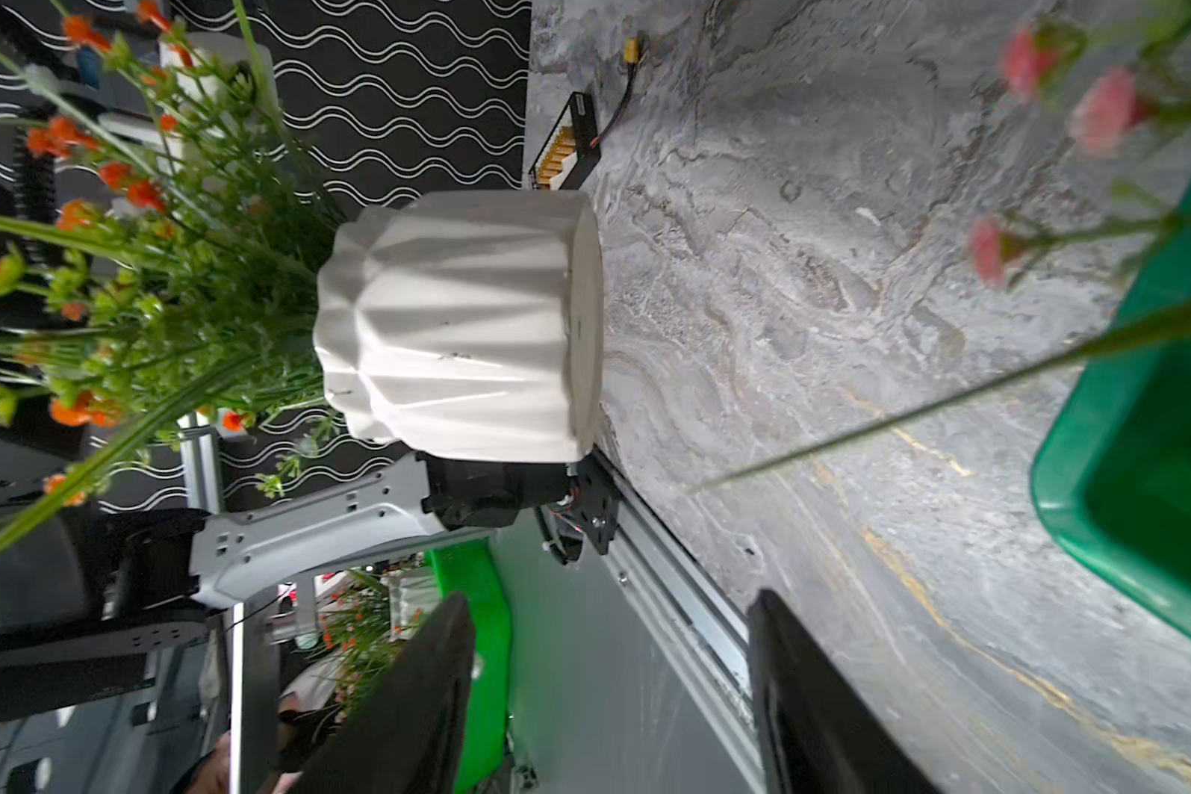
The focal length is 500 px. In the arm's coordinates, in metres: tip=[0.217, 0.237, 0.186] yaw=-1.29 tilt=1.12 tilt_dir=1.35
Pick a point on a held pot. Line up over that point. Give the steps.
Held pot: pixel (461, 324)
Where the gripper would land: (1046, 487)
Gap right in the image ≈ -0.061 m
Gap up in the image ≈ 0.053 m
Image right, in the arm's axes = (cos(yaw), sin(yaw)) = (cos(-1.29), sin(-1.29)) = (0.277, -0.961)
Image up, in the arm's axes = (-sin(yaw), cos(yaw)) = (0.961, 0.277)
Move = gap right · image right + gap up · image up = -0.061 · (0.277, -0.961) + 0.053 · (0.961, 0.277) = (0.034, 0.073) m
New position = tip + move = (0.217, 0.237) + (0.034, 0.073) = (0.251, 0.310) m
Distance to move = √(0.034² + 0.073²) = 0.081 m
Already lined up (within 0.02 m)? 0.081 ≥ 0.02, so no
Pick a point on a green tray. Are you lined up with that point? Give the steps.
Green tray: pixel (1159, 402)
Where the gripper would land: (1046, 487)
Gap right in the image ≈ 0.038 m
Gap up in the image ≈ 0.036 m
Image right, in the arm's axes = (cos(yaw), sin(yaw)) = (cos(-1.29), sin(-1.29)) = (0.277, -0.961)
Image up, in the arm's axes = (-sin(yaw), cos(yaw)) = (0.961, 0.277)
Move = gap right · image right + gap up · image up = 0.038 · (0.277, -0.961) + 0.036 · (0.961, 0.277) = (0.045, -0.027) m
New position = tip + move = (0.217, 0.237) + (0.045, -0.027) = (0.262, 0.210) m
Distance to move = √(0.045² + (-0.027)²) = 0.052 m
Lined up (within 0.02 m)? 0.052 ≥ 0.02, so no
